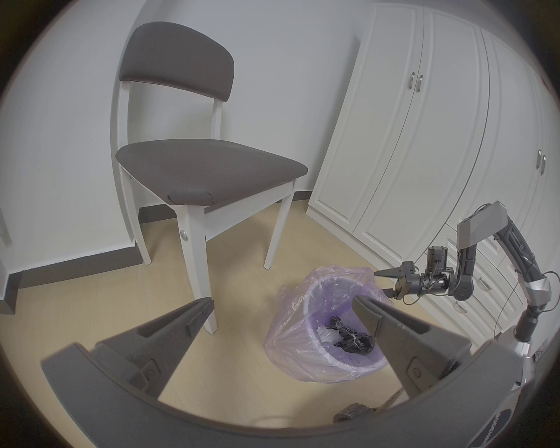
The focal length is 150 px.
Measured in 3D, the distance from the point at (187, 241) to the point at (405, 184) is 0.900 metres.
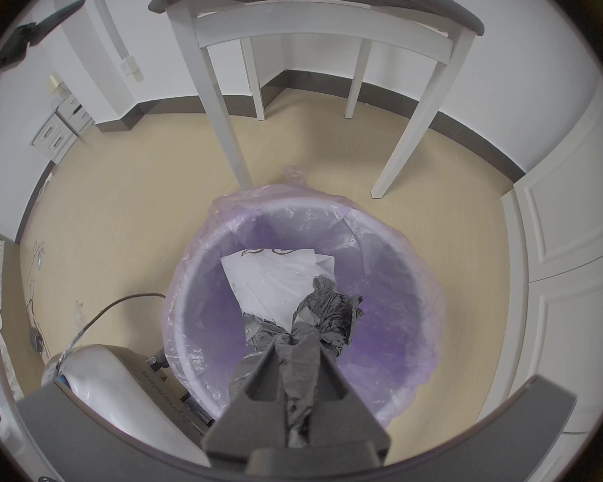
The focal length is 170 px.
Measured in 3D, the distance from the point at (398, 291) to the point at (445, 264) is 0.376 metres.
